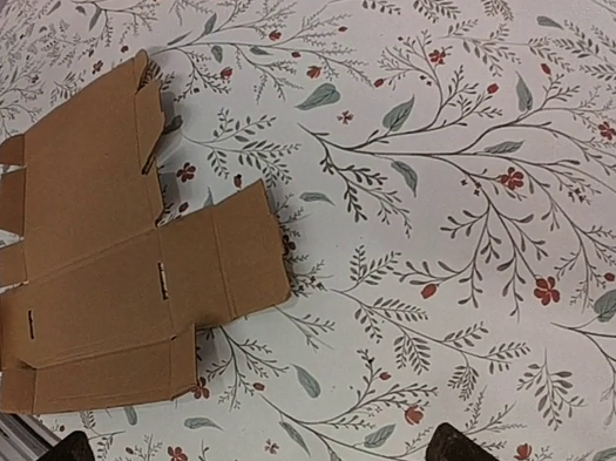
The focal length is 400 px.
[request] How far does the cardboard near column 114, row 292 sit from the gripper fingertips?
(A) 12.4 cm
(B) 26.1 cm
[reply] B
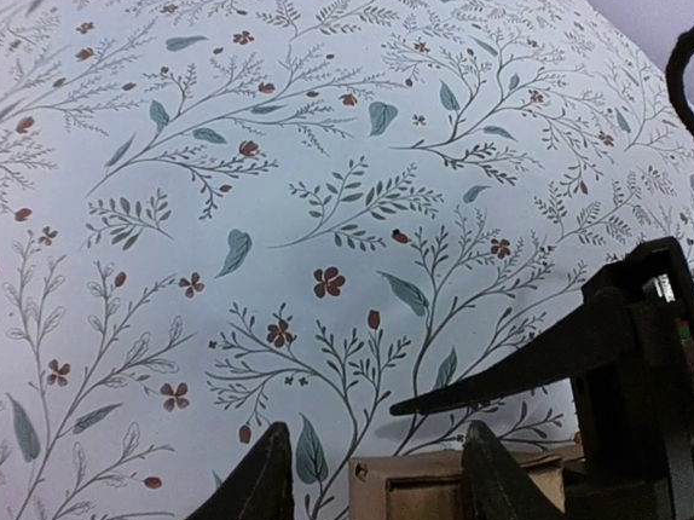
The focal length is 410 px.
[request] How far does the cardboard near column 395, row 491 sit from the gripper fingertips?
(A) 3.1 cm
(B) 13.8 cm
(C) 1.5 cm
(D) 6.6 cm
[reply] C
